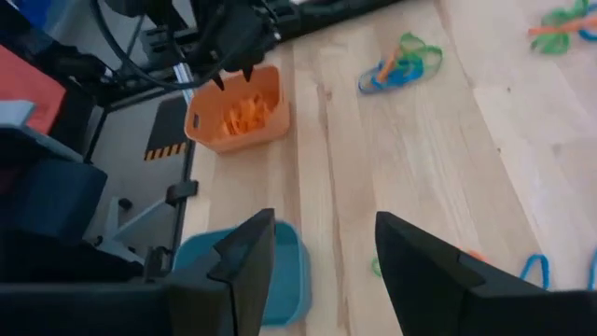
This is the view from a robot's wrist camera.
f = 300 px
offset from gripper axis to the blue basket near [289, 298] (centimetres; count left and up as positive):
(+2.1, -19.7)
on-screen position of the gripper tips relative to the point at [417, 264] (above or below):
above
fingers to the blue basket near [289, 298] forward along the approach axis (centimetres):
16.9
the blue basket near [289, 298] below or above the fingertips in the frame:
below
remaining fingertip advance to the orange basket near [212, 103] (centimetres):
40.1
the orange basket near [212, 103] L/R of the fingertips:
left
